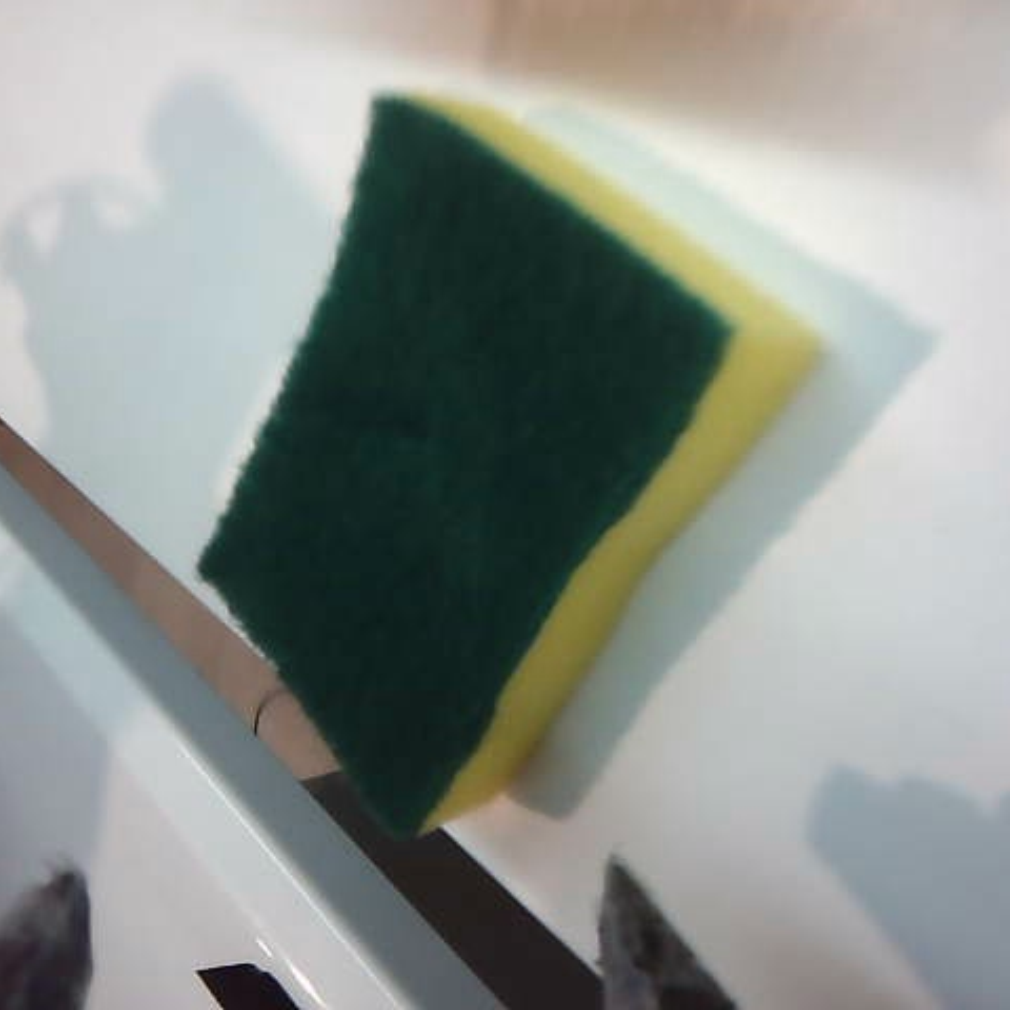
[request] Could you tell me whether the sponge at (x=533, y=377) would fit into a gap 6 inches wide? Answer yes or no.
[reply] yes
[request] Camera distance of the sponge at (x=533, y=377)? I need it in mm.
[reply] 132 millimeters
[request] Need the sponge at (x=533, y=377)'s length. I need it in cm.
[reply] 10.0 centimeters
